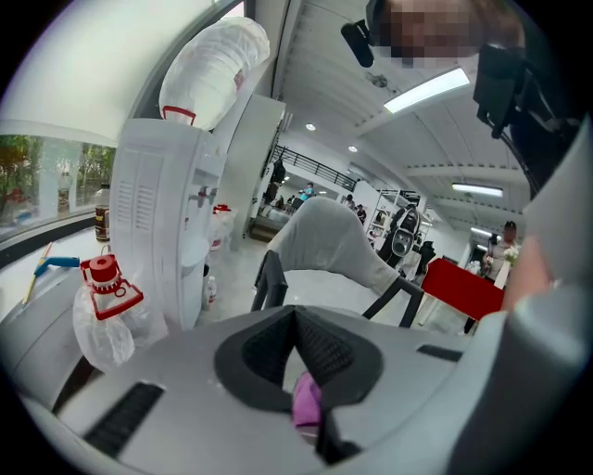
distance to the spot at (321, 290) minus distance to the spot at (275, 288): 1.26 m
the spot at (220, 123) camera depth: 1.17 m
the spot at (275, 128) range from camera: 1.32 m
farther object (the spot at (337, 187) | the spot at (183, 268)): The spot at (337, 187)
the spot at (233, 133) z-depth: 1.24 m
